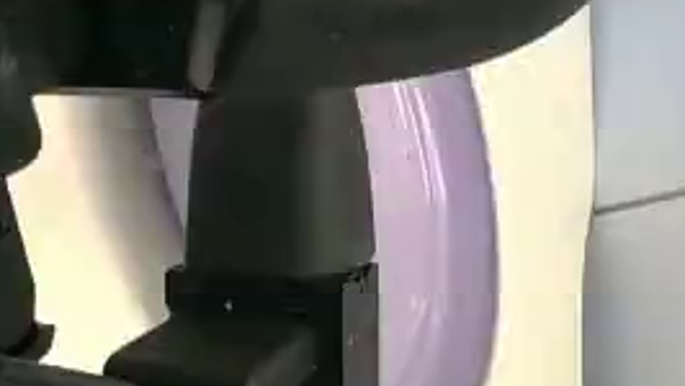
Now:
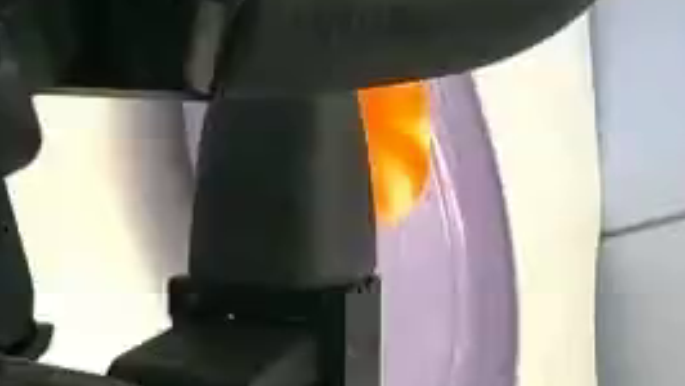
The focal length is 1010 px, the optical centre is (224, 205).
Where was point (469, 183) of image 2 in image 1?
[455, 155]
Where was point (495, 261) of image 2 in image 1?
[477, 228]
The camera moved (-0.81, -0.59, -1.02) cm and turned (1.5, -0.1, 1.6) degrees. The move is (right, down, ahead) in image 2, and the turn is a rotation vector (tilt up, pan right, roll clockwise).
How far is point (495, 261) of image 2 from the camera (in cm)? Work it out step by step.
Match in image 1: (477, 228)
Lens distortion: small
Without the rotation = (477, 228) rotated by (-1.5, 0.1, -1.6) degrees = (480, 247)
Shift in x = 480 - 495 = -15 px
Pixels from centre = 480 - 224 = 256 px
Depth = (focal length · move right - pixels from centre · move ahead) / shift = (1010 · (-0.81) - 256 · (-1.02)) / (-15) = (-818.1 - (-261.12)) / (-15) = -556.98 / (-15) = 37.1 cm
